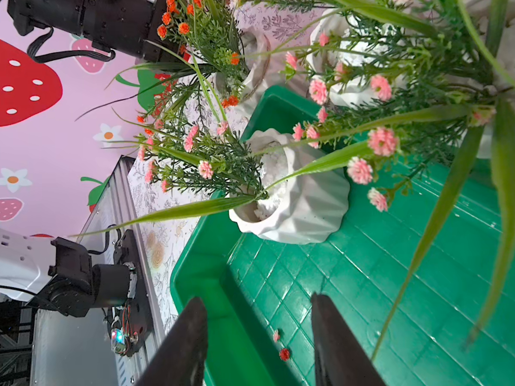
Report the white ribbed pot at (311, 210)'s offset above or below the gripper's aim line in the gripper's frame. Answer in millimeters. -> down: 57
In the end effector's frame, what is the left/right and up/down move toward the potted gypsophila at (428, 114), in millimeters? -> right: 74; up: 45
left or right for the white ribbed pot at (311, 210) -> right
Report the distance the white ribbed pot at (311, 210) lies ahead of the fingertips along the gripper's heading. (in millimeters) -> 127
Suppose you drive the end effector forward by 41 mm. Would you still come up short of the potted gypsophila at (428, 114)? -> yes
